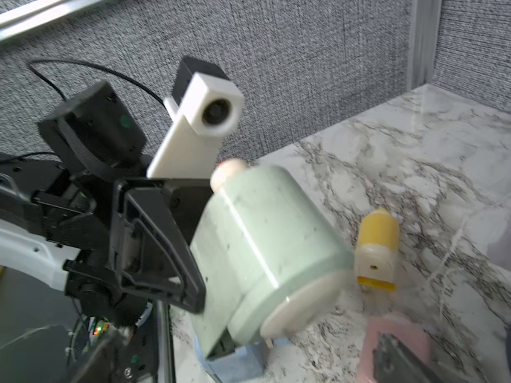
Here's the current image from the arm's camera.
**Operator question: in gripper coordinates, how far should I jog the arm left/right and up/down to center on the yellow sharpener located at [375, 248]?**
right 147 millimeters, then down 117 millimeters

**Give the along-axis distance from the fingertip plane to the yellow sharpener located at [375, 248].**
208 millimeters

